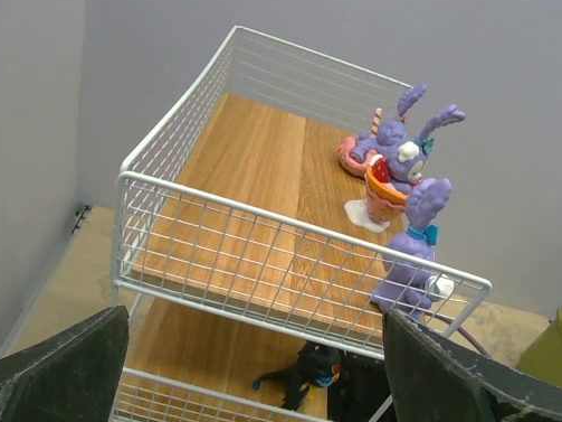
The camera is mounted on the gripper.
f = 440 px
Would the gripper still be short of the strawberry after advancing 100 mm in the direction it points? (Y/N)
Y
What is the Euclidean distance from the gripper fingertips to the black insect-like toy (millimeters)? Number only.
250
Quick one: lateral offset from the jaws to the strawberry (millimeters)?
right by 83
what's the forward distance to the purple bunny near x=432, y=191 from the fingertips along the approach axis
Answer in millimeters. Number only.
101
